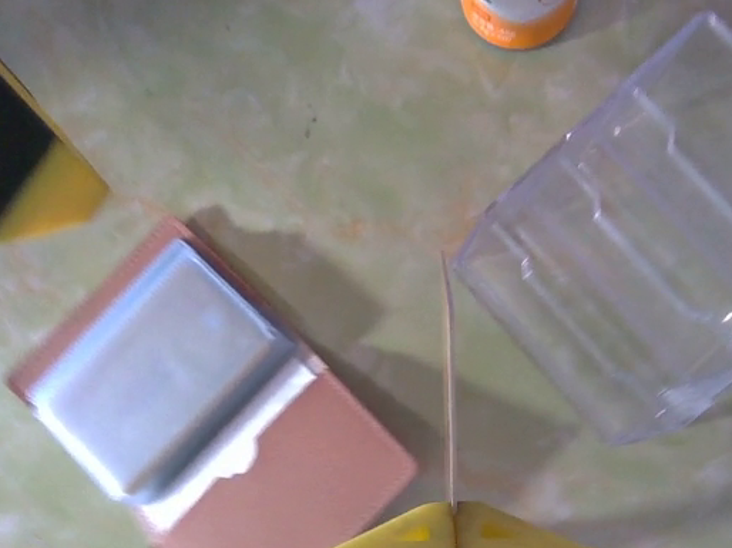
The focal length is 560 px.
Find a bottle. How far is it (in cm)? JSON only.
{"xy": [519, 10], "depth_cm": 22.0}
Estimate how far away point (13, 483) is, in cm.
24.4
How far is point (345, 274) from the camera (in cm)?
24.7
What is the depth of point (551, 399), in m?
0.238
